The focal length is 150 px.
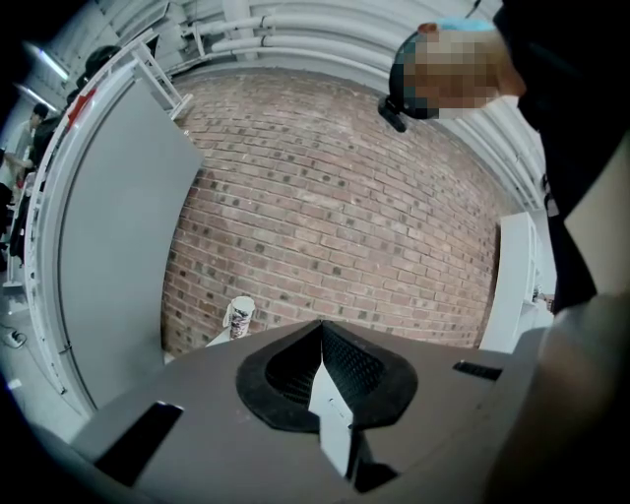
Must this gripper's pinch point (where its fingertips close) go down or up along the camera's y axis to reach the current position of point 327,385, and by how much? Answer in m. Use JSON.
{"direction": "down", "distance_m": 0.421}

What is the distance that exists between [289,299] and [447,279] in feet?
2.947

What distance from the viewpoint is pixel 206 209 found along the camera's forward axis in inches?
24.10

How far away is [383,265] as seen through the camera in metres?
0.677

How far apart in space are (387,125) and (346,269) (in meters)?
0.935

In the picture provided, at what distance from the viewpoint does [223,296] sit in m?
0.601

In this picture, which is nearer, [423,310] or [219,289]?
[219,289]

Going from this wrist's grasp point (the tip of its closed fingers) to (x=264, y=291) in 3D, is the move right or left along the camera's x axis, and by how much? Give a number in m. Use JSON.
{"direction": "left", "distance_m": 0.247}

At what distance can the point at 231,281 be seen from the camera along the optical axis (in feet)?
2.001

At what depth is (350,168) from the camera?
2.251ft

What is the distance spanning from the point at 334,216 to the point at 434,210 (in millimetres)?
615

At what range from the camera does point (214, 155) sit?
0.625 meters

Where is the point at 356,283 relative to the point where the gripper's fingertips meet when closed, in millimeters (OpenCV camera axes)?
(168, 105, 550)

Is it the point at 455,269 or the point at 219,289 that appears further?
the point at 455,269

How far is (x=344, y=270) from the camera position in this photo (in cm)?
65.8

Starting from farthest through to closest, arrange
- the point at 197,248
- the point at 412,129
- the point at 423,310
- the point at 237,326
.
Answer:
the point at 412,129 > the point at 423,310 > the point at 197,248 > the point at 237,326

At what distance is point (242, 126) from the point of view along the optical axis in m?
0.645

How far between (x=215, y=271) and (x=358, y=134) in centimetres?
104.0

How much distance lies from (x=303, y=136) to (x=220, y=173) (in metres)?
0.470

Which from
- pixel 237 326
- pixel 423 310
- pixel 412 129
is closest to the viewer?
pixel 237 326

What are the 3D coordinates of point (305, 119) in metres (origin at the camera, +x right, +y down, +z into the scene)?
(-0.072, -0.736, 0.680)

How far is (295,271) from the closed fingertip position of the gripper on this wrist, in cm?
54.1

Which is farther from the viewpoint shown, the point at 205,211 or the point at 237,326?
the point at 205,211

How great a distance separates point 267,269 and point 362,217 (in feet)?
1.635

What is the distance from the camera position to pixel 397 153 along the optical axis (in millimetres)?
722

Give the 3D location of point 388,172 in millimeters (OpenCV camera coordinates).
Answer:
(376, -415, 707)

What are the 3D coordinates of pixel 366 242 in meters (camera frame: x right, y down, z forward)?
(0.225, -0.033, 0.674)
